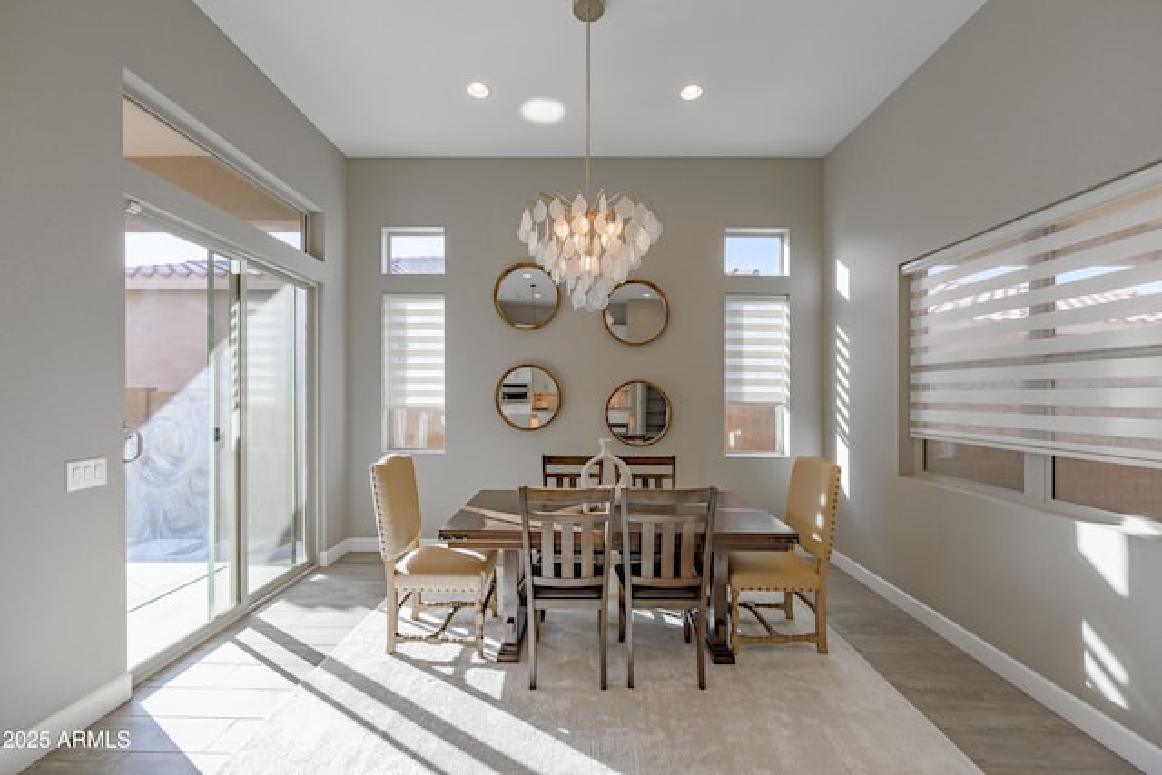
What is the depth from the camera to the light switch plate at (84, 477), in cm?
228.3
